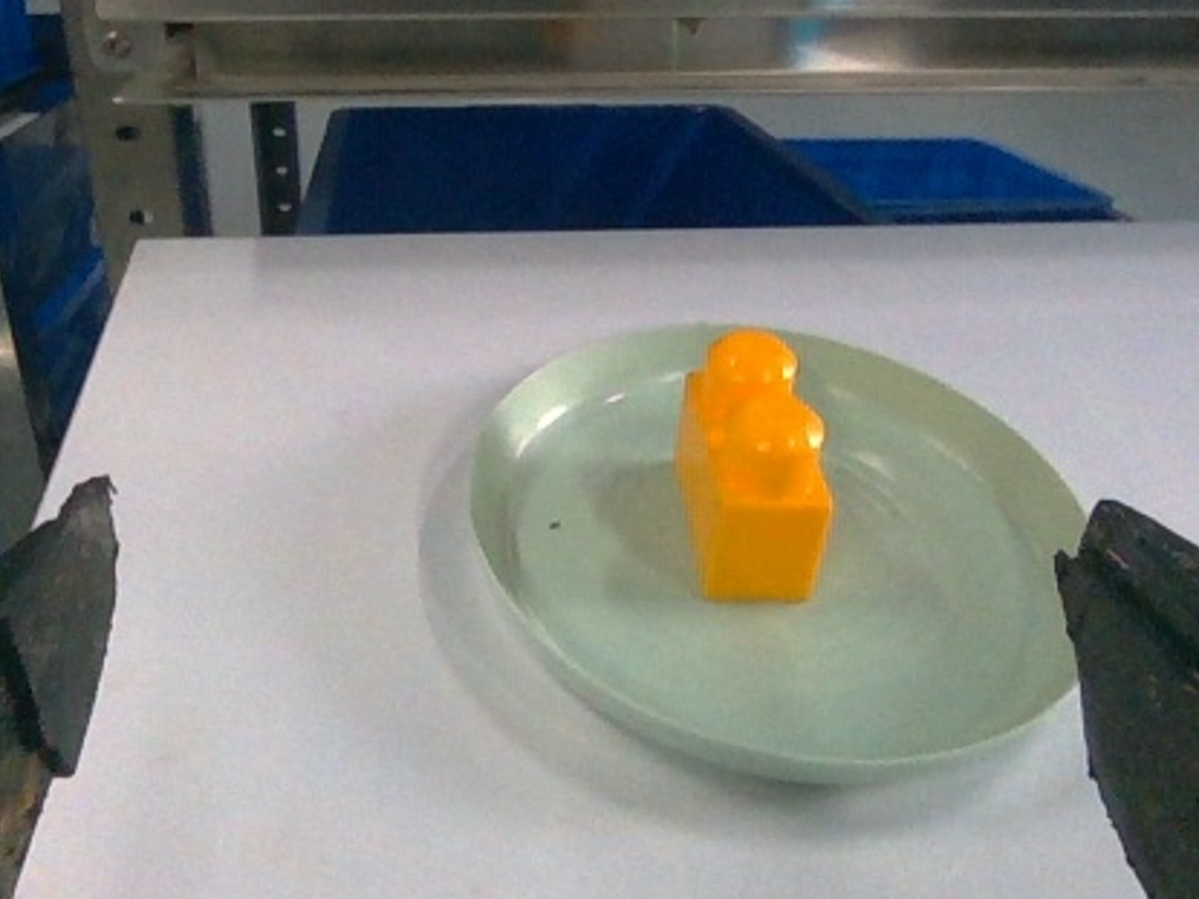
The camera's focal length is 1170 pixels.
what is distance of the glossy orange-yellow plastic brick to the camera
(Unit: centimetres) The depth is 31.4 cm.
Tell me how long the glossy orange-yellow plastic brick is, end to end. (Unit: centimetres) Roughly 7.5 cm at its longest.
